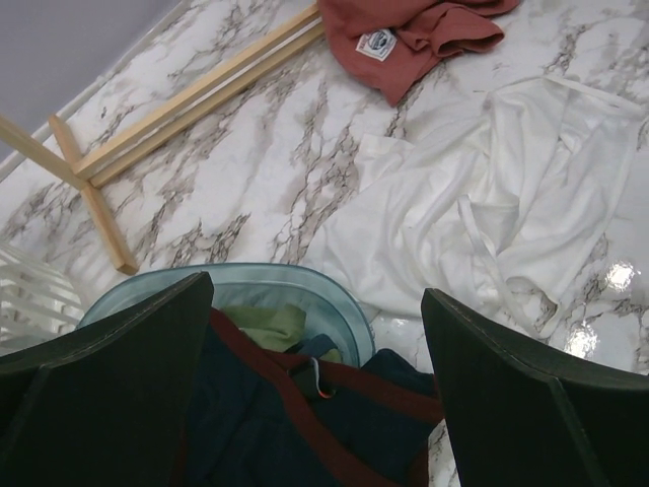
Input: Where along the depth axis is point x=352, y=113, counting from the camera? Measure in inches.
Output: Its depth is about 18.1 inches.
Input: what depth is point x=202, y=122 at
Measure in inches.
Output: Somewhere near 19.5 inches.
Input: What's the range from the camera to point x=88, y=339? Measure in inches.
Output: That's 3.5 inches.
